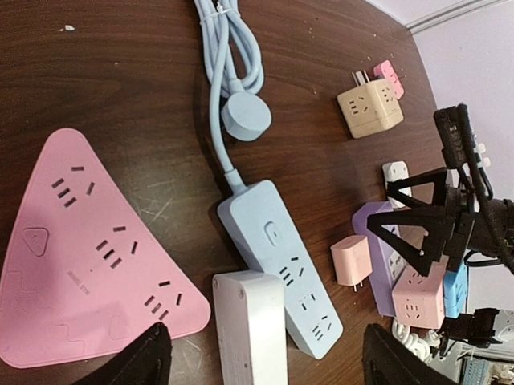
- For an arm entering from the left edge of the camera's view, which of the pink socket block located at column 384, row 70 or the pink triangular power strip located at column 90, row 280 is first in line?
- The pink triangular power strip.
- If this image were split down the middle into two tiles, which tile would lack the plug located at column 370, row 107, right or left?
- Left.
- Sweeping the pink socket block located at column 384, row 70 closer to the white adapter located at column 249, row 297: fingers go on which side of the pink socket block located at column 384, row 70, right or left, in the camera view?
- Right.
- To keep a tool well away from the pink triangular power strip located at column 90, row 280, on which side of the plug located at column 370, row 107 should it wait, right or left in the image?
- Right.
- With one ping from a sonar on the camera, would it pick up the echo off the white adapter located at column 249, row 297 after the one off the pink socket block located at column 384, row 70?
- No.
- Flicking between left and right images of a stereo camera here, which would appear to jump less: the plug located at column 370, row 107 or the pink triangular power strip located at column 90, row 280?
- The plug.
